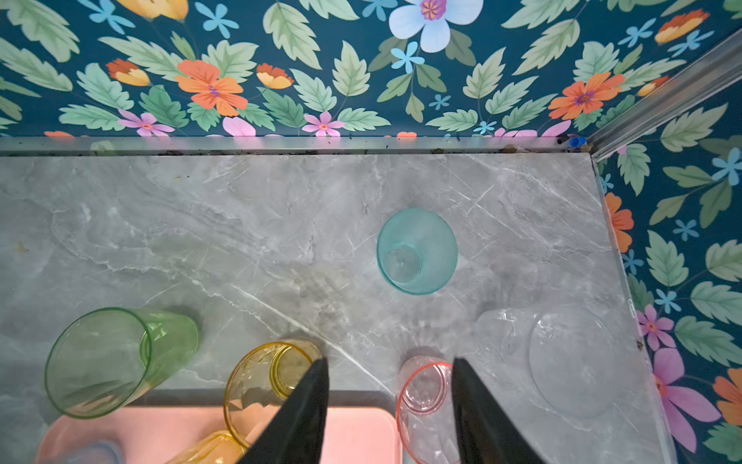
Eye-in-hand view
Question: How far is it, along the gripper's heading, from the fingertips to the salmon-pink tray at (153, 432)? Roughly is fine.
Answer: approx. 102mm

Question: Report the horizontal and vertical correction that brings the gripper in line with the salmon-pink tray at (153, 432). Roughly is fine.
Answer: 258mm left / 236mm down

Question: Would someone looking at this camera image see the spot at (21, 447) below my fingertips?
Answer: yes

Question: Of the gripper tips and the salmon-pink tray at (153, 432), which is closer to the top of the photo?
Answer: the gripper tips

